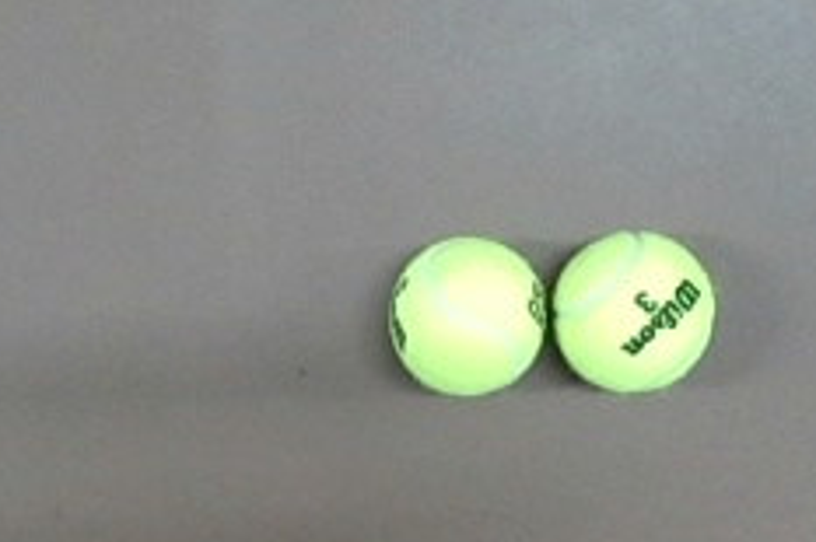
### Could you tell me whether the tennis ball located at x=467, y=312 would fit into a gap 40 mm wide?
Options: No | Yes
No

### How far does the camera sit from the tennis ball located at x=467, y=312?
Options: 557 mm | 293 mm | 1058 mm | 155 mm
557 mm

